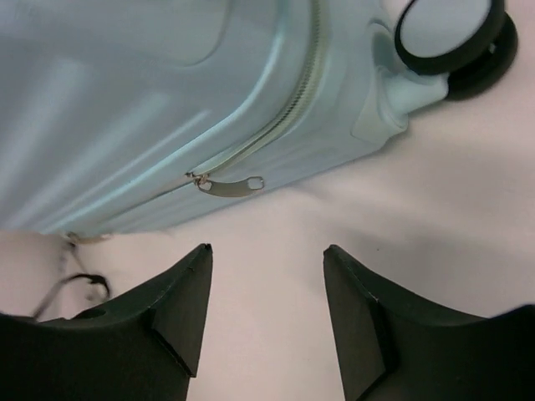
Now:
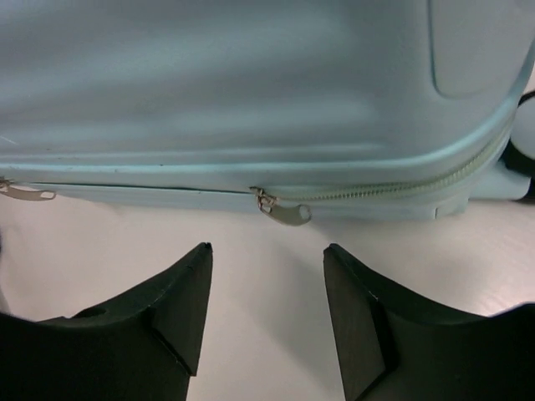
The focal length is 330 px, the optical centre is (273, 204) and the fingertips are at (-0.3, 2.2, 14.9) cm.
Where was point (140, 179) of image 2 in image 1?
[130, 197]
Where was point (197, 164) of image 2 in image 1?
[149, 167]
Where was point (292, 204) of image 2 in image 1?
[230, 177]
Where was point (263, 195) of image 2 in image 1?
[196, 177]
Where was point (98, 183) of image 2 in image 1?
[119, 212]
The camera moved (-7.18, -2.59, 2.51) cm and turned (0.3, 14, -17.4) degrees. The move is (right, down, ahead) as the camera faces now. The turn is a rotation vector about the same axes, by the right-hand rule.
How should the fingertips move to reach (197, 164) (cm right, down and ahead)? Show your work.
Match in image 1: (149, 167)
Lens distortion: small
Without the rotation = (149, 167) rotated by (-0.3, -14, 17.4) degrees = (67, 111)
Parallax in x = 67 − 197 = -130 px
Pixels from centre = 67 − 273 = -206 px
Depth = (focal length × move right − pixels from centre × move ahead) / parallax = (330 × (-7.18) − (-206) × 2.51) / (-130) = (-2369.4 − (-517.06)) / (-130) = -1852.34 / (-130) = 14.2 cm
Right of the camera = (x − centre x) × depth / focal length = (197 − 273) × 14.2 / 330 = -3.3 cm
Down from the camera = (y − centre y) × depth / focal length = (164 − 204) × 14.2 / 330 = -1.7 cm
Offset = (right, down, depth) − fingertips = (-3.3, -1.7, 14.2) − (-0.3, 2.2, 14.9) = (-3.0, -3.9, -0.7) cm
If I closed now, would that point be between the fingertips? no
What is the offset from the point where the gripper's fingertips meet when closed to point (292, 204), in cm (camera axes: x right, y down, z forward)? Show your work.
Match in image 1: (230, 177)
Lens distortion: small
Without the rotation = (230, 177) rotated by (-0.3, -14, 17.4) degrees = (156, 152)
Parallax in x = 156 − 292 = -136 px
Pixels from centre = 156 − 273 = -117 px
Depth = (focal length × move right − pixels from centre × move ahead) / parallax = (330 × (-7.18) − (-117) × 2.51) / (-136) = (-2369.4 − (-293.67)) / (-136) = -2075.73 / (-136) = 15.3 cm
Right of the camera = (x − centre x) × depth / focal length = (292 − 273) × 15.3 / 330 = 0.9 cm
Down from the camera = (y − centre y) × depth / focal length = (204 − 204) × 15.3 / 330 = 0.0 cm
Offset = (right, down, depth) − fingertips = (0.9, 0.0, 15.3) − (-0.3, 2.2, 14.9) = (1.2, -2.2, 0.4) cm
If I closed now, would that point be between the fingertips? no
